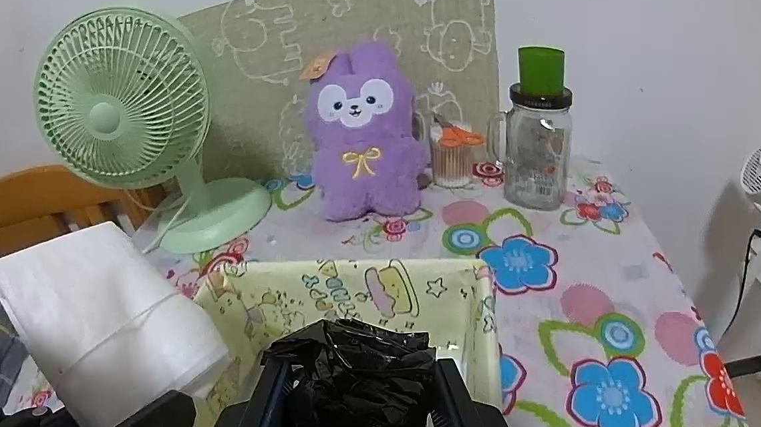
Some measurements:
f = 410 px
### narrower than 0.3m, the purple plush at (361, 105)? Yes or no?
yes

